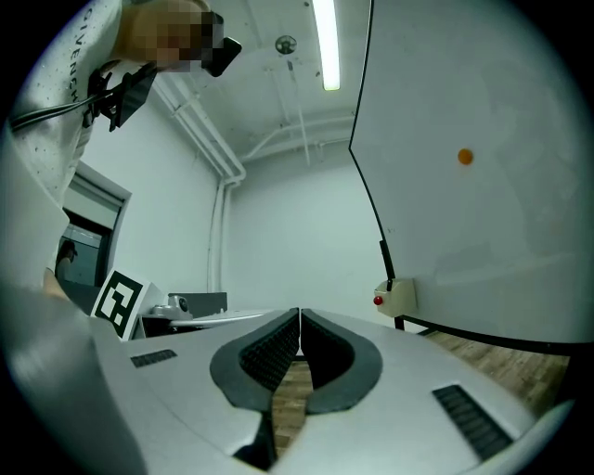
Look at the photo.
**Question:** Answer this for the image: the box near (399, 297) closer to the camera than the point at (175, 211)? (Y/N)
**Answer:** Y.

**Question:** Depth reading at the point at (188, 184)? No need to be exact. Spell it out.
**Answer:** Five feet.

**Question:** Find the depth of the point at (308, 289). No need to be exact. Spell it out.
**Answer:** Six feet.

